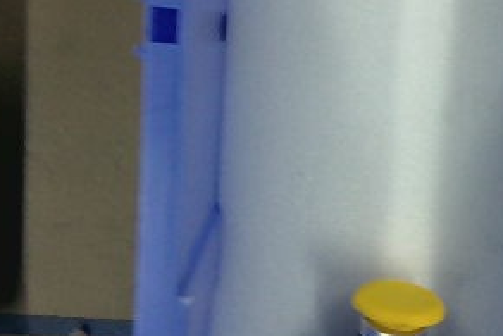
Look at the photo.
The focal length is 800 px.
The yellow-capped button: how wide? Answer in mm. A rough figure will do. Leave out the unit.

38

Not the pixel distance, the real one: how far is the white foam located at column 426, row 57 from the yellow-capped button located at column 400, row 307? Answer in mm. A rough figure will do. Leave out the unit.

105

